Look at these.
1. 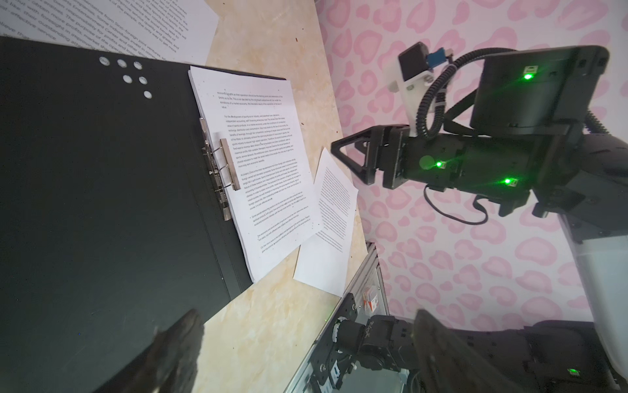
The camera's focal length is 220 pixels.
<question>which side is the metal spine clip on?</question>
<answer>Left</answer>
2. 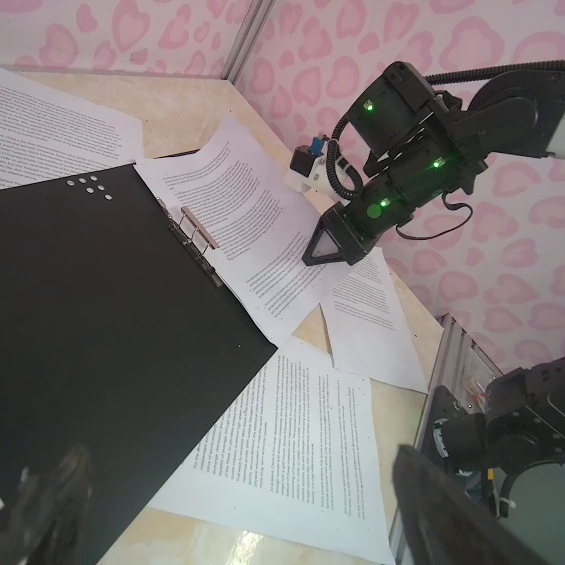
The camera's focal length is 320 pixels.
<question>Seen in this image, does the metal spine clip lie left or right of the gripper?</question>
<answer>Left</answer>
